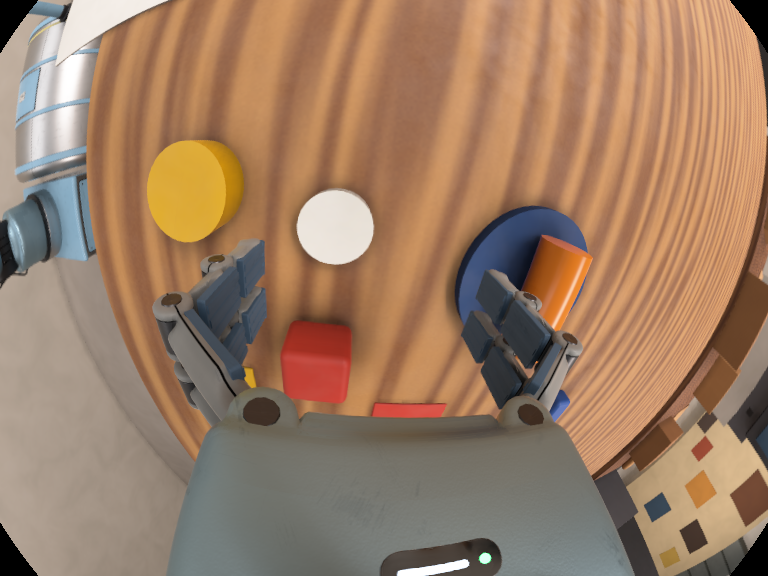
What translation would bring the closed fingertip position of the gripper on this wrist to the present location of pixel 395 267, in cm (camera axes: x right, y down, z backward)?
(1.6, -2.1, -9.0)

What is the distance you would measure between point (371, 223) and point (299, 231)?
2.23 inches

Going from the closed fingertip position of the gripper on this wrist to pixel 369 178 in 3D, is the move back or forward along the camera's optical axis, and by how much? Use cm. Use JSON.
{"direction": "forward", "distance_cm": 5.1}

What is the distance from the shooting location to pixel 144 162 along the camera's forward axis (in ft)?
0.535

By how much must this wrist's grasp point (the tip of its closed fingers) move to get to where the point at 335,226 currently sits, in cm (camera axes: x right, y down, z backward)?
(-3.1, -5.0, -5.4)

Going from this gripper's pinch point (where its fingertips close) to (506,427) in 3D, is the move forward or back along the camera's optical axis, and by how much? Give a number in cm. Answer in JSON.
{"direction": "back", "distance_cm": 9.7}

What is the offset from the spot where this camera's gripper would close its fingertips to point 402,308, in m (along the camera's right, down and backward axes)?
(0.024, 0.017, -0.111)

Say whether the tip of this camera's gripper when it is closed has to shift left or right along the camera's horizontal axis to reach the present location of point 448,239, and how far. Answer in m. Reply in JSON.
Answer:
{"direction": "right", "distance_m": 0.062}

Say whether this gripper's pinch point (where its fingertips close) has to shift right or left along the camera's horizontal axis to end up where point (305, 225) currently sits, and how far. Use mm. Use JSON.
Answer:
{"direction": "left", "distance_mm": 55}

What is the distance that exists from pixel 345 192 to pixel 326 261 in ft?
0.190

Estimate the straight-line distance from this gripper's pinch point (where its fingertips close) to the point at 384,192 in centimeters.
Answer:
9.8

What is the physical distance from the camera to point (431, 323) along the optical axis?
10.68 inches

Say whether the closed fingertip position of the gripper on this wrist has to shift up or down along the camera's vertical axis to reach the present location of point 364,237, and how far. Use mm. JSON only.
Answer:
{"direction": "up", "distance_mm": 42}

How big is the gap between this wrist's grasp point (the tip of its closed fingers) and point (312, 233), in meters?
0.086

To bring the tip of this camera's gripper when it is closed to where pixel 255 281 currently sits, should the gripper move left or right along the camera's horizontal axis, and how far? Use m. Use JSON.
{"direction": "left", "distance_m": 0.057}

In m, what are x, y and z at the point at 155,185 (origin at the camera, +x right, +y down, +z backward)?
(-0.179, -0.080, -0.148)

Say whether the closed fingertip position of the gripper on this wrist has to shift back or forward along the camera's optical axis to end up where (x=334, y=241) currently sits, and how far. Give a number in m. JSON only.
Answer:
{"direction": "forward", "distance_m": 0.059}

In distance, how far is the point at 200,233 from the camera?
0.173m

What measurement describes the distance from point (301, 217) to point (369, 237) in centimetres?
5.5

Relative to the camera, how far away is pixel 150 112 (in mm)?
142
